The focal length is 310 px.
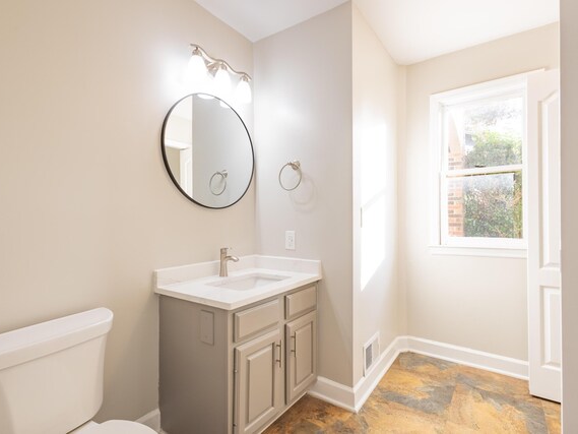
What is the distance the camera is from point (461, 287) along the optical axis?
261 centimetres

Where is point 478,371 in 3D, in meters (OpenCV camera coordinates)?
(1.51, 1.23, 2.44)

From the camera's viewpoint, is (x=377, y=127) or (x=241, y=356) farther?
(x=377, y=127)

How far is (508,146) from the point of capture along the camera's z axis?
250 centimetres

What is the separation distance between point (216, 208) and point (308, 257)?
2.36ft

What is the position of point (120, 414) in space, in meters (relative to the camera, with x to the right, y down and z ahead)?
(-0.88, 1.03, 1.63)

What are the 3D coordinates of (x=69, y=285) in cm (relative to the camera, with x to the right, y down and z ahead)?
(-101, 31, 145)

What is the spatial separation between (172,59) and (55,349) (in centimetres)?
162

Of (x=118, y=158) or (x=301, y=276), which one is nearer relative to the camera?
(x=118, y=158)

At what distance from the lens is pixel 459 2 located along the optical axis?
2034 millimetres

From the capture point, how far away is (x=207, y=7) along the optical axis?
2077 millimetres

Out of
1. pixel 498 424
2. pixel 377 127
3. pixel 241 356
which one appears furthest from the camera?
pixel 377 127

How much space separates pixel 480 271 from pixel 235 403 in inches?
84.5

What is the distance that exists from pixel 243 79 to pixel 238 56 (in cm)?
24

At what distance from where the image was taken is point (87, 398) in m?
1.30

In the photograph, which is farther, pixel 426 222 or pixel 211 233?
pixel 426 222

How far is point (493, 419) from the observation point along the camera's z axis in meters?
1.87

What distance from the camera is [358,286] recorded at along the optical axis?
208 cm

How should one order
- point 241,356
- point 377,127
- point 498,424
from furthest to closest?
point 377,127 → point 498,424 → point 241,356

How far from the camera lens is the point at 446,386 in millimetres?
2219

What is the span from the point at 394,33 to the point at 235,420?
9.08 ft

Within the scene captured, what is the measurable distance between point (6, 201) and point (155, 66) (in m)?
1.03

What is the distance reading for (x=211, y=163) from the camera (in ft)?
6.90
